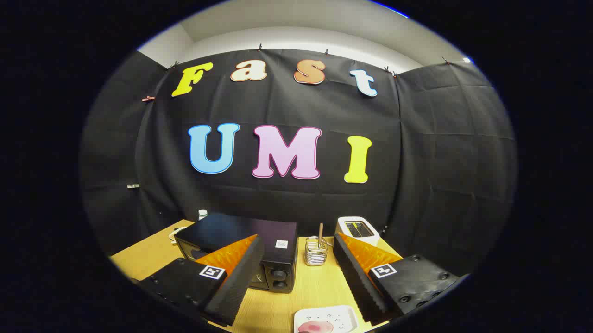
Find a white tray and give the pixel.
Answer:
(341, 317)

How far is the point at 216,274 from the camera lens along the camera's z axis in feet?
0.189

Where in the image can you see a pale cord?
[173, 233]

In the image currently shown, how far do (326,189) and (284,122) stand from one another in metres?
0.493

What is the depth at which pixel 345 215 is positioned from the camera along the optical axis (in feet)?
2.896

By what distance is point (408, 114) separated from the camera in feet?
2.756

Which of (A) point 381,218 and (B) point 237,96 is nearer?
(B) point 237,96

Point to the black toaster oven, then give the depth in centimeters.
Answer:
[262,232], 39.9 centimeters

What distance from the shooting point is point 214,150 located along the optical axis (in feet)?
2.456

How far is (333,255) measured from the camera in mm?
532

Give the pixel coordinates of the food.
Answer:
(316,327)

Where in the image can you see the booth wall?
(440, 175)

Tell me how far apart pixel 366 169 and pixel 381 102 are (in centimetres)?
59.5

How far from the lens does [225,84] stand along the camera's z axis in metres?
0.715

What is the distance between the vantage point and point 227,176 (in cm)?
77.4

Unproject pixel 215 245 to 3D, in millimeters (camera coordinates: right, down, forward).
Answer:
(-210, 207, 291)

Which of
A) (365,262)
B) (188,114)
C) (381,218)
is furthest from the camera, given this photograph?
(381,218)

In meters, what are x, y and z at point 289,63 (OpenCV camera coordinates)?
(-0.070, -0.833, 0.754)

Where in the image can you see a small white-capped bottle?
(202, 213)

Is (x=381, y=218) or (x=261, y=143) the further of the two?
(x=381, y=218)

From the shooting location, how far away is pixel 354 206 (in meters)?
0.887

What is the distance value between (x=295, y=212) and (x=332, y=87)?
3.018 ft

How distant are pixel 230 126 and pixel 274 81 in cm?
41.0
